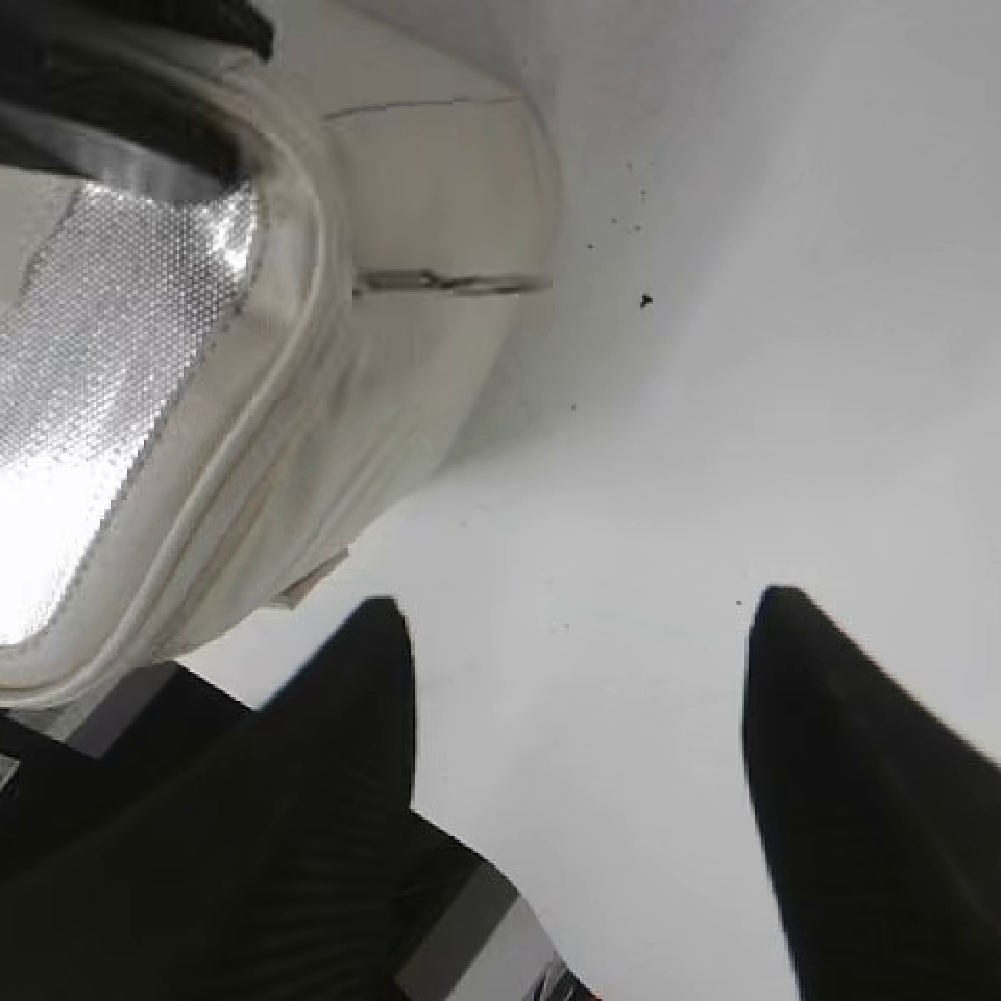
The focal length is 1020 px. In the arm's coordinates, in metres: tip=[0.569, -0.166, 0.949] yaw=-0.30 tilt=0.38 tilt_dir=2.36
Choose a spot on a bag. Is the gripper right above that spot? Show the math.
Bag: at (226, 282)
Where the gripper would land: (766, 419)
Gap right in the picture ≈ -0.072 m
Gap up in the picture ≈ 0.042 m
Picture right, in the arm's axes = (cos(yaw), sin(yaw)) = (cos(-0.30), sin(-0.30)) = (0.955, -0.296)
Picture up, in the arm's axes = (-sin(yaw), cos(yaw)) = (0.296, 0.955)
Move = gap right × picture right + gap up × picture up = -0.072 × (0.955, -0.296) + 0.042 × (0.296, 0.955) = (-0.056, 0.061) m
New position = tip + move = (0.569, -0.166) + (-0.056, 0.061) = (0.513, -0.105) m
Length of the move = √((-0.056)² + 0.061²) = 0.083 m
Lined up (within 0.02 m)? 0.083 ≥ 0.02, so no
